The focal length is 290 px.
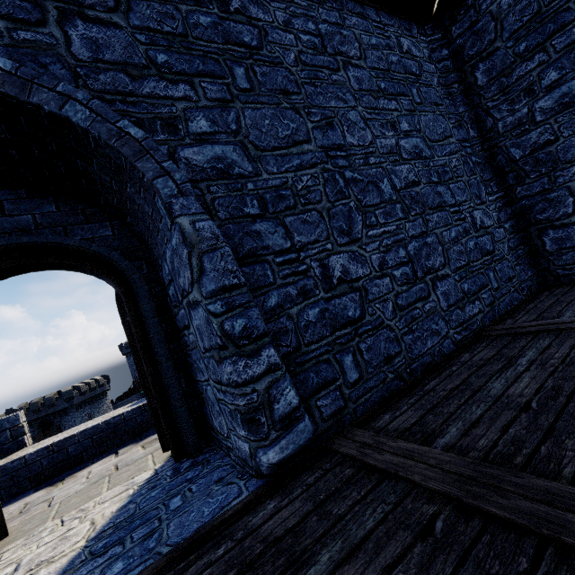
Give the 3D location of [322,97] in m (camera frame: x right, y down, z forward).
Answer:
(0.47, -2.61, 3.95)

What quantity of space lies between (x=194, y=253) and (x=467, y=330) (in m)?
4.02

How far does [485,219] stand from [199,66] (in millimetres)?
5238

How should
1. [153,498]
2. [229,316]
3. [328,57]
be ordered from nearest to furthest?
1. [229,316]
2. [153,498]
3. [328,57]

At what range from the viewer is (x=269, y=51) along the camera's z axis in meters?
3.68

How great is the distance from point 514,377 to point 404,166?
3268 mm

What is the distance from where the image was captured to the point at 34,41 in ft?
7.84

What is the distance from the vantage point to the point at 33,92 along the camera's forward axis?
87.0 inches

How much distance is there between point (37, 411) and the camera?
47.7 meters

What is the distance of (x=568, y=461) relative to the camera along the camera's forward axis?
1.63m

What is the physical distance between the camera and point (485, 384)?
9.27 ft

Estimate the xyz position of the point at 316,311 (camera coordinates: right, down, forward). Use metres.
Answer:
(0.31, 0.26, 3.08)

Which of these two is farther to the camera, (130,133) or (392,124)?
(392,124)

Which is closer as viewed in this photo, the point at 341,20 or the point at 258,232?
the point at 258,232

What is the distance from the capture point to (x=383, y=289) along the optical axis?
363 cm

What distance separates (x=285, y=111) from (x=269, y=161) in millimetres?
814

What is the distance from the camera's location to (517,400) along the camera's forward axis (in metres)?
2.37

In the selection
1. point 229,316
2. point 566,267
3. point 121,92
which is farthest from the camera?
point 566,267

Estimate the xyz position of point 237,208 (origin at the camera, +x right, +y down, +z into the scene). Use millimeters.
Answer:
(-507, -799, 2924)

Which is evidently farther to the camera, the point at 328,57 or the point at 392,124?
the point at 392,124

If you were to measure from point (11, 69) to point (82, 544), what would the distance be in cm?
389

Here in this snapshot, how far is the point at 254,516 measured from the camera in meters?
2.12

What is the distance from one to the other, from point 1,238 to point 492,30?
8.55m
